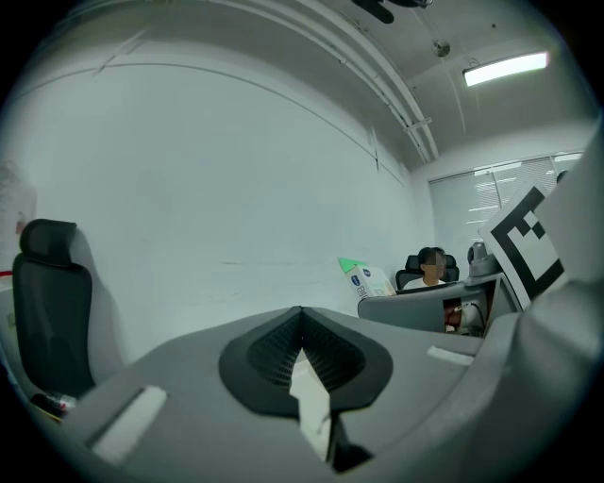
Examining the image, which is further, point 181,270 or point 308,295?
point 308,295

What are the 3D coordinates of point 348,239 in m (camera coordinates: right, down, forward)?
(0.319, -0.007, 0.962)

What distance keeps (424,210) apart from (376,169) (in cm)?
152.0

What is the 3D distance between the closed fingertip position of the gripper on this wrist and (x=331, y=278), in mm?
783

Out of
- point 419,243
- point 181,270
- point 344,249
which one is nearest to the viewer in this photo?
point 181,270

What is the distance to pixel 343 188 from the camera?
968 mm

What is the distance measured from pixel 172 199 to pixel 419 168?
3375 mm

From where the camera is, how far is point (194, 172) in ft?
1.553

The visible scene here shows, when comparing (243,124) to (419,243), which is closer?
(243,124)

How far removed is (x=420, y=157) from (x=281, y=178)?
2998mm

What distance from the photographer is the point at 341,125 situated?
106.4 centimetres

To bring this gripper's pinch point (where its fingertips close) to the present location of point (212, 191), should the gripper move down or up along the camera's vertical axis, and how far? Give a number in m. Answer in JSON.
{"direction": "up", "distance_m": 0.254}

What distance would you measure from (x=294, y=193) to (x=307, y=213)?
12.7 centimetres

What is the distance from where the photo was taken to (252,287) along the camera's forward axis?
0.587 metres

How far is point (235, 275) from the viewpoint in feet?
1.811

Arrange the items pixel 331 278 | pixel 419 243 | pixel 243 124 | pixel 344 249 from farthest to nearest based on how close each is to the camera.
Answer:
pixel 419 243, pixel 344 249, pixel 331 278, pixel 243 124

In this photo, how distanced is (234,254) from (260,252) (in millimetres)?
112

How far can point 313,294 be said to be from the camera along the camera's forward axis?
0.765 meters

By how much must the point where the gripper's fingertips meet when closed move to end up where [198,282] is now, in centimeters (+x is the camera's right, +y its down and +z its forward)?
(-41.2, 11.2, 35.9)

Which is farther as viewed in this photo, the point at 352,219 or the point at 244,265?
the point at 352,219

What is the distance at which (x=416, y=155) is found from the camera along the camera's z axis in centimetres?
209.1

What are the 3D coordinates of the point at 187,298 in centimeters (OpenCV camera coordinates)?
(-44.5, 22.6, 43.7)

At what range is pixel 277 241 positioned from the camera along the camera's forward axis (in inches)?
26.42

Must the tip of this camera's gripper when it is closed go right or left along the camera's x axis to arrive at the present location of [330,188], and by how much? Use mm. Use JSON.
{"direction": "right", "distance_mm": 176}

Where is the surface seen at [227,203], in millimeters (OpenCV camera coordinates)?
(-317, -156, 552)

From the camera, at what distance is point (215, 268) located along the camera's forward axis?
51.1 centimetres

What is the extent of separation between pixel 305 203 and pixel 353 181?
54.3cm
